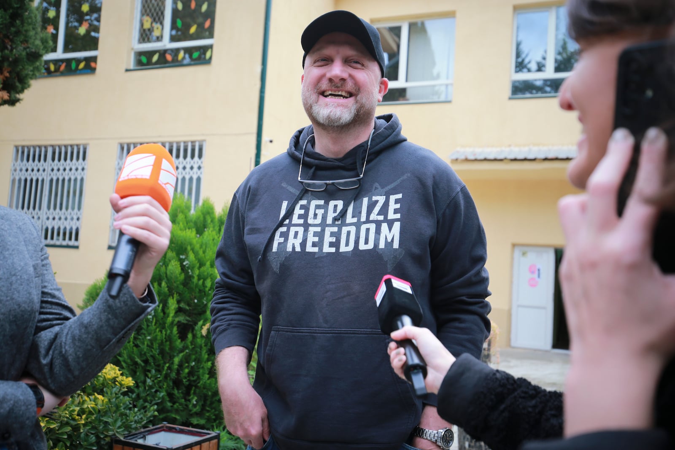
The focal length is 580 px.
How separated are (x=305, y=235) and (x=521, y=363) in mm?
9124

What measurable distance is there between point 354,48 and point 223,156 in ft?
26.2

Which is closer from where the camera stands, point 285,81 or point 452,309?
point 452,309

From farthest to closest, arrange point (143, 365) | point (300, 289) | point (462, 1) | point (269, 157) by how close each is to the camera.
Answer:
point (462, 1) > point (269, 157) > point (143, 365) > point (300, 289)

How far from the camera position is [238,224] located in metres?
2.41

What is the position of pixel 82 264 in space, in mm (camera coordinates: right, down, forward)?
(-4651, 716, 10656)

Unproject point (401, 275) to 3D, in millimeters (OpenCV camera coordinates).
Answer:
(219, 173, 1991)

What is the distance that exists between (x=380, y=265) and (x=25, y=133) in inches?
446

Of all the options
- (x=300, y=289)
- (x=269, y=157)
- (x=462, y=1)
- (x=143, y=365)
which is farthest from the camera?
(x=462, y=1)

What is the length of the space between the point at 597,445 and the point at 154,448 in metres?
3.06

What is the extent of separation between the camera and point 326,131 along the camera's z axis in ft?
7.65

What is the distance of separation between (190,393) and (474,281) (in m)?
3.18

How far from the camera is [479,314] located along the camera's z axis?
2062 millimetres

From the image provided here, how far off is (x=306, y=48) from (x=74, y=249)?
9567mm

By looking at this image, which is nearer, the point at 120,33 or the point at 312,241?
the point at 312,241

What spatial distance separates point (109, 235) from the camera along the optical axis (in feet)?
34.7

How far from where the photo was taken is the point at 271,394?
214 cm

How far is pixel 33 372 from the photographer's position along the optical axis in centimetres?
169

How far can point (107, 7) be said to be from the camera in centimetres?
1086

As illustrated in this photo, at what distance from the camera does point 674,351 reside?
750 mm

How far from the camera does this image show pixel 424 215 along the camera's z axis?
2.07 meters

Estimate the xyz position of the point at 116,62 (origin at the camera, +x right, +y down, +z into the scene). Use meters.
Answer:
(-4.09, -3.01, 10.81)

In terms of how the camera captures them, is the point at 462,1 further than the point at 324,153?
Yes
